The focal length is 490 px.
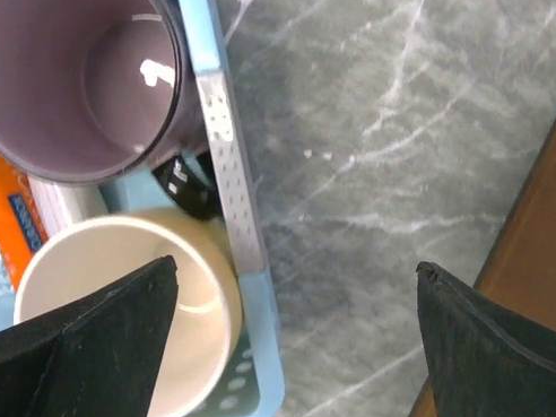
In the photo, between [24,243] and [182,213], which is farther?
[24,243]

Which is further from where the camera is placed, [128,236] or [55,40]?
[55,40]

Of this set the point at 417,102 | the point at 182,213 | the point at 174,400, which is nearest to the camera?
the point at 174,400

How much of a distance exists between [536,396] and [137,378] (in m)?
0.09

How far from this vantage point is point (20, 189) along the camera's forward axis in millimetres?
267

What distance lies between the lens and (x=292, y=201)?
0.27m

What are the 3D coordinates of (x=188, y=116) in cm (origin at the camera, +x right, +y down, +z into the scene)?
(-3.5, -3.5, 19.3)

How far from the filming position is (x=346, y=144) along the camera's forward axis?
0.26m

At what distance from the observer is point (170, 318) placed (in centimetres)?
14.8

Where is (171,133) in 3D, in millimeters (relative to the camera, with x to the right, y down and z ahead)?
(-40, -28, 190)

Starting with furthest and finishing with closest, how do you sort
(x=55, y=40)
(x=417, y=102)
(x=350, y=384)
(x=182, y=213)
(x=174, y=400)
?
1. (x=350, y=384)
2. (x=417, y=102)
3. (x=55, y=40)
4. (x=182, y=213)
5. (x=174, y=400)

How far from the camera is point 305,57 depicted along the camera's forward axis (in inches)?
10.28

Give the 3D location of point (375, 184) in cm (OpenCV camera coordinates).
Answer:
(5.3, -1.3, 26.4)

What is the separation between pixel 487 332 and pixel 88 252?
14.8 cm

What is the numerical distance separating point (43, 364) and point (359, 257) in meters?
0.21

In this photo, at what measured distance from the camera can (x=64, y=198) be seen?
260 mm

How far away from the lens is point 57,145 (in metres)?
0.22

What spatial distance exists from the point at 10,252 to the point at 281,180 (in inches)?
5.84

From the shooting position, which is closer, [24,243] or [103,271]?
[103,271]

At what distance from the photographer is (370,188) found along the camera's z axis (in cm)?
26.4

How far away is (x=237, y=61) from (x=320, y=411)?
20.5 centimetres

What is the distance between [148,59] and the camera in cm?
27.0

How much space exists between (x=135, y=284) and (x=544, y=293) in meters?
0.20
